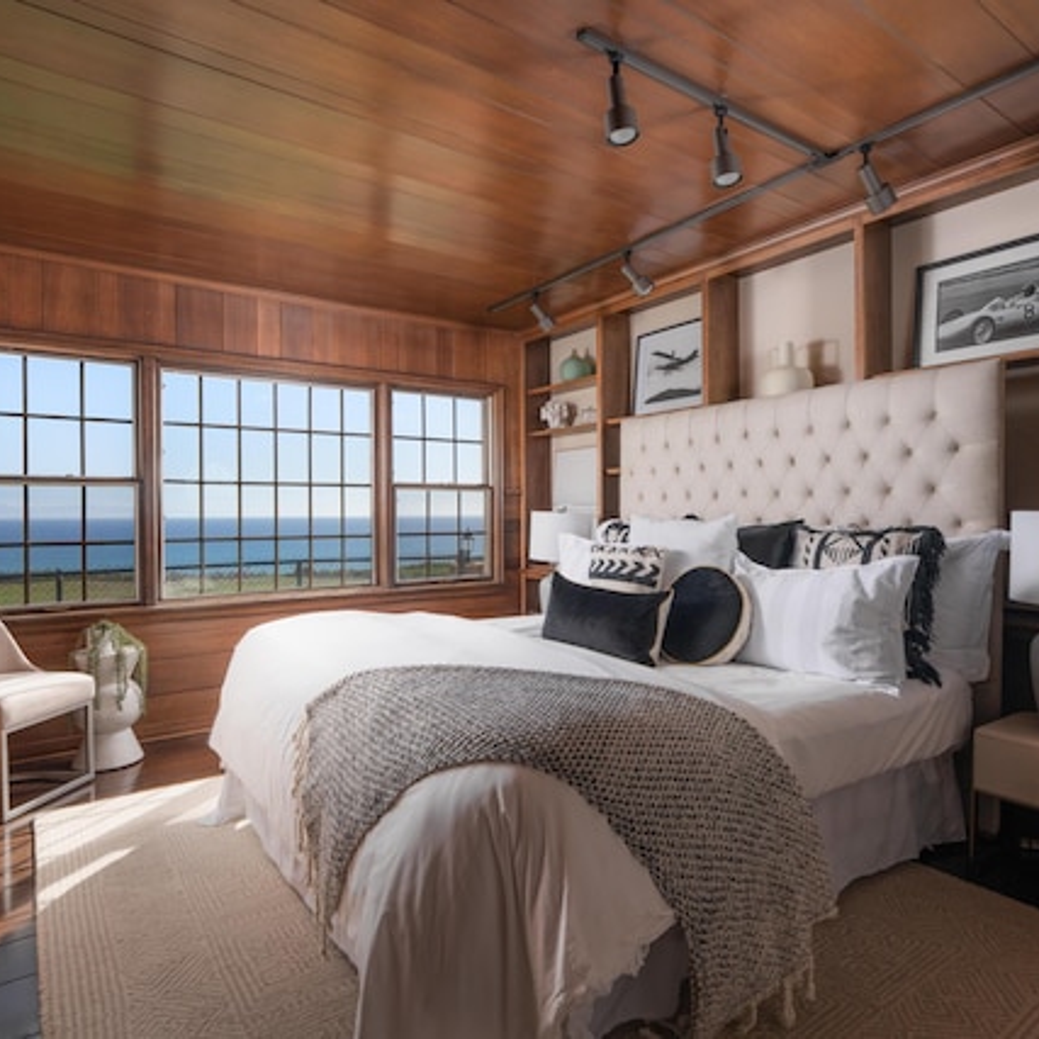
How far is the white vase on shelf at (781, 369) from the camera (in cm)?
353.5
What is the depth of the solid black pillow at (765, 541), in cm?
304.4
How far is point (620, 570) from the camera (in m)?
3.016
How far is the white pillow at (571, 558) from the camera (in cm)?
354.3
